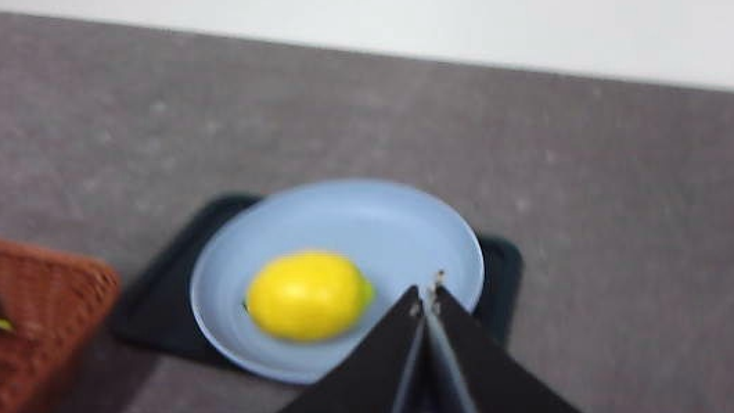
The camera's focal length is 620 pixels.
**Question:** How much jaw opening does the lemon require? [m]
**Answer:** 0.056

**Question:** What is the longest dimension of the lemon? [m]
**Answer:** 0.080

**Question:** I want the one farther from the camera, the light blue plate or the basket.
**Answer:** light blue plate

**Question:** From where this photo was taken, how far away is the lemon? [m]
**Answer:** 0.386

